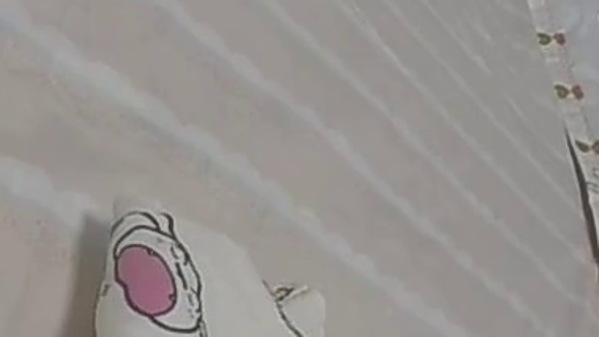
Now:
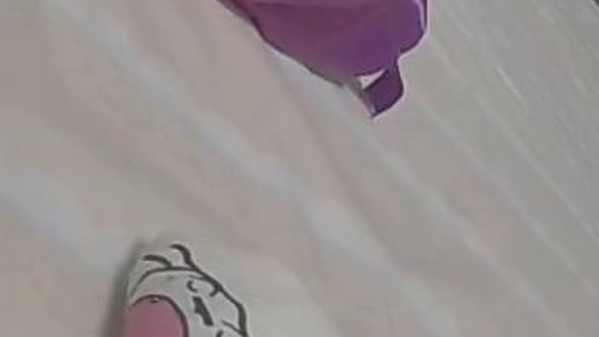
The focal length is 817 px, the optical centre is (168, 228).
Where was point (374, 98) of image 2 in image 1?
out of view
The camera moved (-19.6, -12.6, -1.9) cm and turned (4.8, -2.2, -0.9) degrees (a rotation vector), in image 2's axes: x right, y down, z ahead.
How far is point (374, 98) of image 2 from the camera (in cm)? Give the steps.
Same point in image 1: out of view, so can't triangulate
Depth ≈ 38.6 cm
